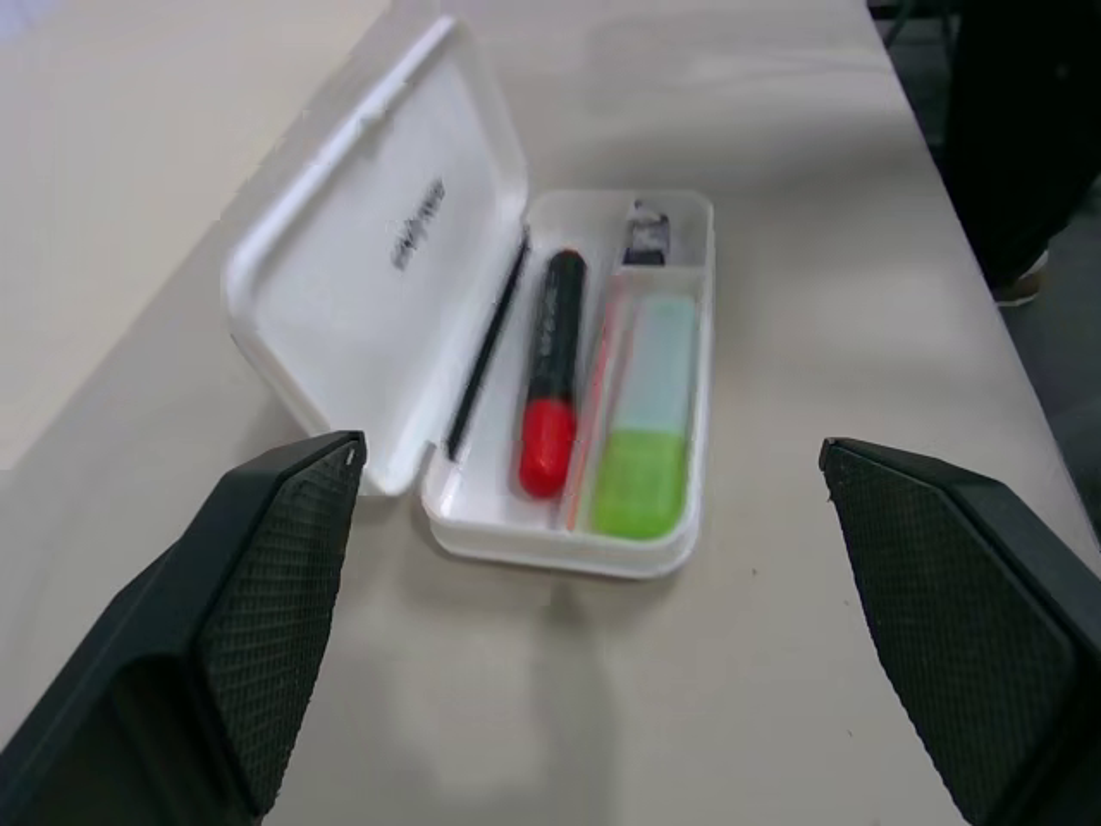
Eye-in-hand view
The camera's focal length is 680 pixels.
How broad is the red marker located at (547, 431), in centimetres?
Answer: Around 1.6 cm, I'd say.
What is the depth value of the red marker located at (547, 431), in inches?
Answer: Depth: 8.9 in.
